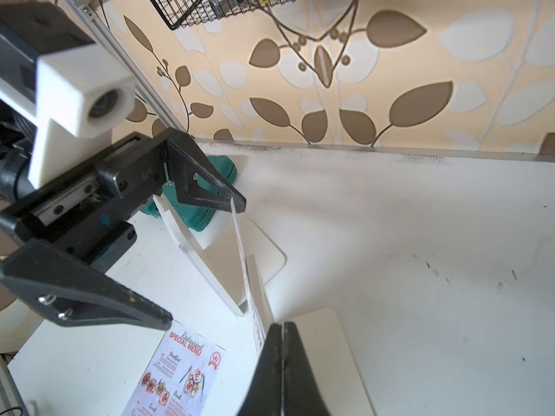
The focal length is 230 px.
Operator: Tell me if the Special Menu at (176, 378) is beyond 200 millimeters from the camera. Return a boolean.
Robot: true
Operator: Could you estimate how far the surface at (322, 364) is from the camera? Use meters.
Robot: 0.335 meters
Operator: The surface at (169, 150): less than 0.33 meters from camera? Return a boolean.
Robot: true
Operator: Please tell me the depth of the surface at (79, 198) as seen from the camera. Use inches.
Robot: 6.4 inches
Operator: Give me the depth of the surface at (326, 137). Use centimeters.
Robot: 58.1 centimeters
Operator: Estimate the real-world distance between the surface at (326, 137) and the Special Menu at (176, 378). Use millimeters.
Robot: 556 millimeters
